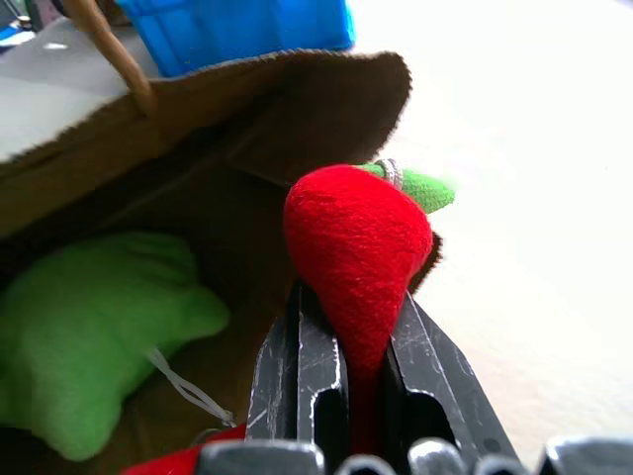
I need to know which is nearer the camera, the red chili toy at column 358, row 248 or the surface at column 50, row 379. red chili toy at column 358, row 248
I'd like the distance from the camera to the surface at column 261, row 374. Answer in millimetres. 62
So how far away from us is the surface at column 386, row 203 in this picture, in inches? 3
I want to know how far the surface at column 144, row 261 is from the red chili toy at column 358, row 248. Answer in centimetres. 14
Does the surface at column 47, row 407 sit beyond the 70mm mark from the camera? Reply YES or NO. YES
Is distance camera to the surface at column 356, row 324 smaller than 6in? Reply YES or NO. YES
